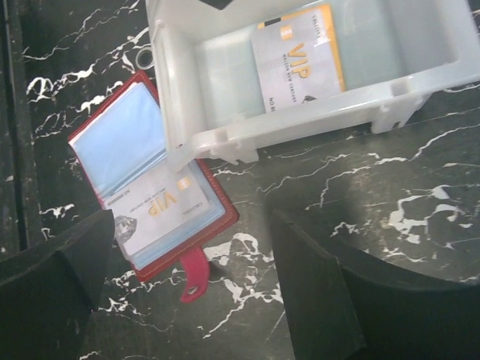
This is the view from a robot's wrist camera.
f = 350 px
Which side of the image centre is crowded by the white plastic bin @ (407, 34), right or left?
Right

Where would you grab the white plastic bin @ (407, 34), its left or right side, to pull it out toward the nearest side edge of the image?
Right

